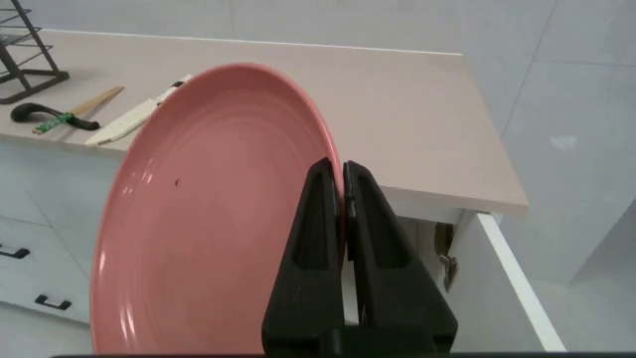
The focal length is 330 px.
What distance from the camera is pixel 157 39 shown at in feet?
3.058

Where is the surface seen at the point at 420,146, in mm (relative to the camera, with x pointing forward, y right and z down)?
(459, 150, -49)

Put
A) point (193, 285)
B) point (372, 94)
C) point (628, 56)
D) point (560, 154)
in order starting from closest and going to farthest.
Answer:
1. point (193, 285)
2. point (372, 94)
3. point (628, 56)
4. point (560, 154)

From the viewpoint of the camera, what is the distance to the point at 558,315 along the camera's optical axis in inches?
40.48

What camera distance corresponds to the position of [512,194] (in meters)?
0.376

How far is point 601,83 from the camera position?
80.3 centimetres

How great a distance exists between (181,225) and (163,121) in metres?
0.060

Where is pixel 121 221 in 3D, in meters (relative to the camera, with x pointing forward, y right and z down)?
(0.187, -0.111, 0.023)

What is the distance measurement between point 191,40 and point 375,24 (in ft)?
1.662

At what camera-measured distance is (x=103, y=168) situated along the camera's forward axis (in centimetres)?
50.4

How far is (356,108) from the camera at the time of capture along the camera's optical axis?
1.810 feet

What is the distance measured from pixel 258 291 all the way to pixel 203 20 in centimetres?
97.1

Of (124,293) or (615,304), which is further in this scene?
(615,304)

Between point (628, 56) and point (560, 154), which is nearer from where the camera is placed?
point (628, 56)

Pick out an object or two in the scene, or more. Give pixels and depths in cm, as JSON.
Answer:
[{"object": "pink plate", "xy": [208, 199], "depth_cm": 17.5}]

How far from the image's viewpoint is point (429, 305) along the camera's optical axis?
2.72 inches

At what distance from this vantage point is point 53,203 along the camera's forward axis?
0.610m
